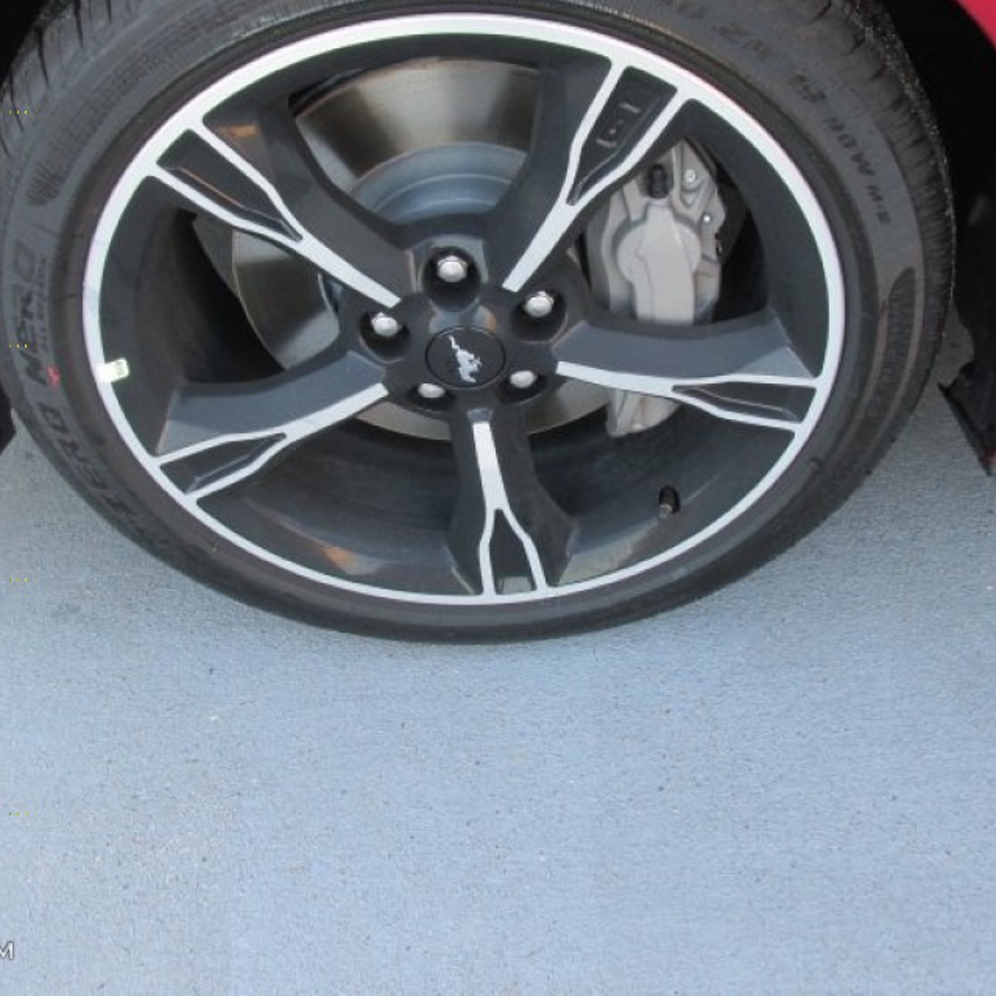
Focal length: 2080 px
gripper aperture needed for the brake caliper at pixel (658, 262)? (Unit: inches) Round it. My estimate is 4 in.
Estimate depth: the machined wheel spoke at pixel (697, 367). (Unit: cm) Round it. About 144 cm from the camera.
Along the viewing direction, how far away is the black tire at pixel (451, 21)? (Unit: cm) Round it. Roughly 127 cm.
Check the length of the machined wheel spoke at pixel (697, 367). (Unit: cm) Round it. Probably 18 cm.
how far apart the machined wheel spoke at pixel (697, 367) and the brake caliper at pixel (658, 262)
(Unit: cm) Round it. 8 cm or so.
